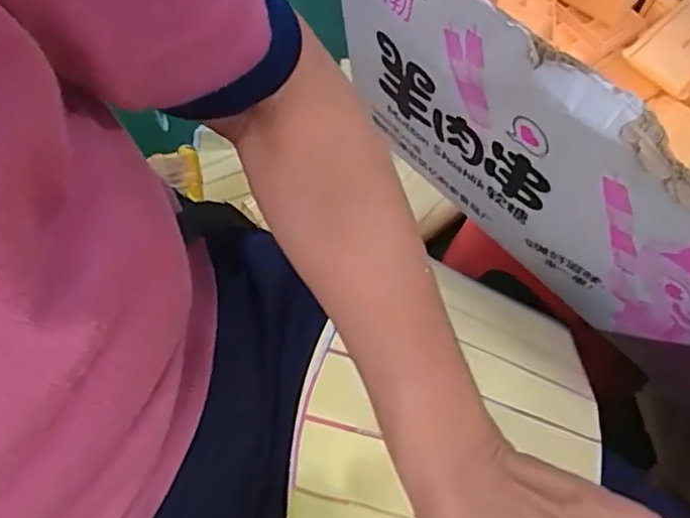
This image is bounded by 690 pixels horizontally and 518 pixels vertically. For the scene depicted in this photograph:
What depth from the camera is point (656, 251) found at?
0.398 m

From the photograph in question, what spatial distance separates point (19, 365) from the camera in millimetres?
199

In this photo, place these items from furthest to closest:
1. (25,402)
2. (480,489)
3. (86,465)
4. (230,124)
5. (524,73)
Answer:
1. (524,73)
2. (230,124)
3. (480,489)
4. (86,465)
5. (25,402)

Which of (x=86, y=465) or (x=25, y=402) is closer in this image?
(x=25, y=402)

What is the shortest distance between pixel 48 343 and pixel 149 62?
0.097 metres

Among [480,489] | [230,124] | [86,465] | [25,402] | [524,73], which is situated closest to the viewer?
[25,402]

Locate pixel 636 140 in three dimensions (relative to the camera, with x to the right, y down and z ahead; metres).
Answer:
(0.177, -0.072, 0.334)

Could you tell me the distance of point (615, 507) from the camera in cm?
27.0

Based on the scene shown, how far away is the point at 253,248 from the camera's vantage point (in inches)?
16.29

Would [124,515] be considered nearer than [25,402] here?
No

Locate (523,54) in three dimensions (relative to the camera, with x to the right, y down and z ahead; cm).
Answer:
(11.9, -13.6, 37.1)

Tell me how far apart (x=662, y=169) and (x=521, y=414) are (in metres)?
0.168

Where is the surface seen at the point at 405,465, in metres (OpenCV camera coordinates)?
(0.030, 0.095, 0.290)

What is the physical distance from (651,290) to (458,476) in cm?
26.2

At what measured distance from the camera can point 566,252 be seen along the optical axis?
1.669 ft

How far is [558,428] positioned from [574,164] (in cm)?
18.0

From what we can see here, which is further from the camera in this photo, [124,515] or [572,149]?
[572,149]

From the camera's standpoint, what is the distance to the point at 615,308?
51.0cm

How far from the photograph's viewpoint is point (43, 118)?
0.179 metres

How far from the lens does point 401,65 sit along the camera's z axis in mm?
501

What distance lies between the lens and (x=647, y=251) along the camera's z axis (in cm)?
40.7

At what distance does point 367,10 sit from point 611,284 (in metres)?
0.314

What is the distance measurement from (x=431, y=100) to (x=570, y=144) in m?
0.153
